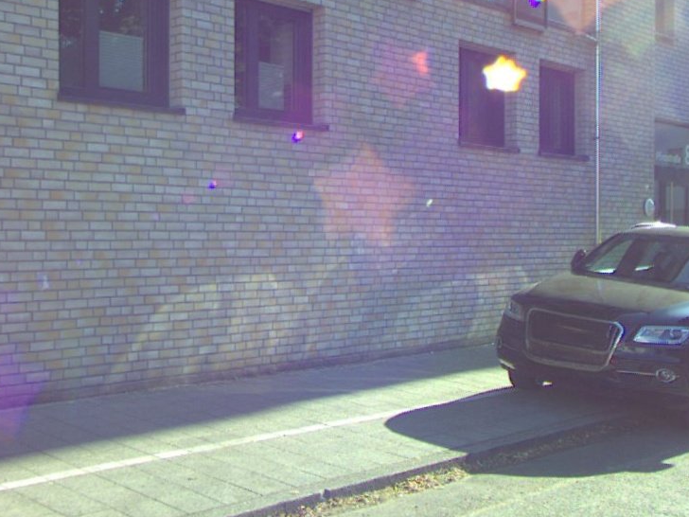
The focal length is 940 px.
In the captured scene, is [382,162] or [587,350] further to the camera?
[382,162]

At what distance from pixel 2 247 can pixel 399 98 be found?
5579 mm

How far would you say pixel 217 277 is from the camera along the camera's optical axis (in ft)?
29.3

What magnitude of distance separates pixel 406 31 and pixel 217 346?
451 centimetres

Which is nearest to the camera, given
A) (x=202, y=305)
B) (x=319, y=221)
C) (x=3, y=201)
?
(x=3, y=201)

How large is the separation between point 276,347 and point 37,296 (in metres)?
2.99

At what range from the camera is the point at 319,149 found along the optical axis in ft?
33.3

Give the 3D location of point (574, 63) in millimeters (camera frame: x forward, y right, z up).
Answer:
(14942, 3244, 2761)

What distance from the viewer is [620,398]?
31.4ft

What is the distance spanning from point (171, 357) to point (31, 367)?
1527 millimetres

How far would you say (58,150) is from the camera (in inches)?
293

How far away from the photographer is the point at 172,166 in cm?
850

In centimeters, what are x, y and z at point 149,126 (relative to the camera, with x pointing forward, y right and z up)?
(821, -171, 113)

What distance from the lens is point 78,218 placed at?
7624mm

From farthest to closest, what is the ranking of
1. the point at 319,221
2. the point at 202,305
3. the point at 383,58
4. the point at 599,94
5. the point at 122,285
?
the point at 599,94 → the point at 383,58 → the point at 319,221 → the point at 202,305 → the point at 122,285

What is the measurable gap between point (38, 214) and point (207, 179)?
6.55ft

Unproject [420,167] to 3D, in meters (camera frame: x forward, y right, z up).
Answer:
(11.62, 0.85, 1.05)

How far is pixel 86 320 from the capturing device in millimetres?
7758

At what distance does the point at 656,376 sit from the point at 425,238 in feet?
12.2

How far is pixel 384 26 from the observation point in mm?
11011

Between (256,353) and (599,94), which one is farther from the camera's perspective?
(599,94)

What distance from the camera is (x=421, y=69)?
1160 cm
